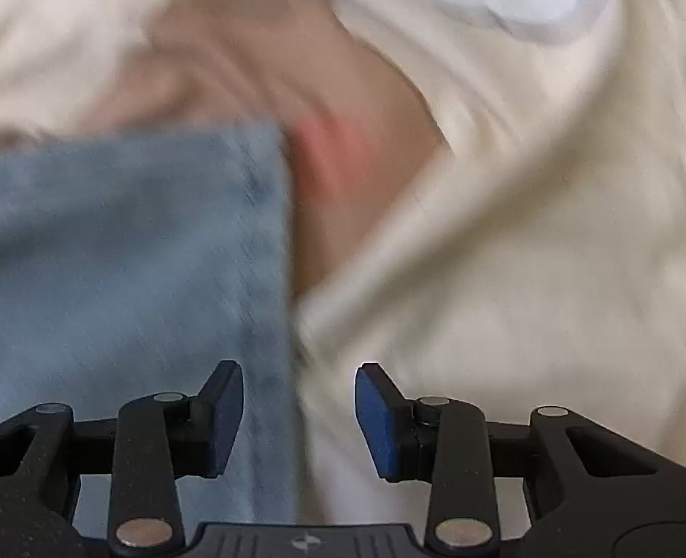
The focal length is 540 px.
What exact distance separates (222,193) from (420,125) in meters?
0.078

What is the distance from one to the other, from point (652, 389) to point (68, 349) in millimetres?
210

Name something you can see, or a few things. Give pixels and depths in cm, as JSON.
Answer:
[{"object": "blue shorts", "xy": [22, 278], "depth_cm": 15.8}]

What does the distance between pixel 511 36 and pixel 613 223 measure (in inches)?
3.36

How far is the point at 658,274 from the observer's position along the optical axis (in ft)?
0.629

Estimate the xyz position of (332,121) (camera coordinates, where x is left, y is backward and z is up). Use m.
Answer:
(0.004, -0.201, 0.060)

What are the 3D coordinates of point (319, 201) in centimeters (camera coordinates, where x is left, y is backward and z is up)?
(0.8, -19.2, 2.7)

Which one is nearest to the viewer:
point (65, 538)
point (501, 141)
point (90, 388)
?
point (65, 538)

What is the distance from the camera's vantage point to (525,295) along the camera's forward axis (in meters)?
0.194

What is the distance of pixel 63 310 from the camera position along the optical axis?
0.524ft

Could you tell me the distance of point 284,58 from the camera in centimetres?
21.0

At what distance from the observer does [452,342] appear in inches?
7.59

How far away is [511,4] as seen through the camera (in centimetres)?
20.2

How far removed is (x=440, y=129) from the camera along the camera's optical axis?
7.56 inches

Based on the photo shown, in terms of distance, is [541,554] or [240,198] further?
[240,198]

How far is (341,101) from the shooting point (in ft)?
0.667

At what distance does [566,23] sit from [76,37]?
21.9cm

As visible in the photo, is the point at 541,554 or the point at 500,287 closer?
the point at 541,554
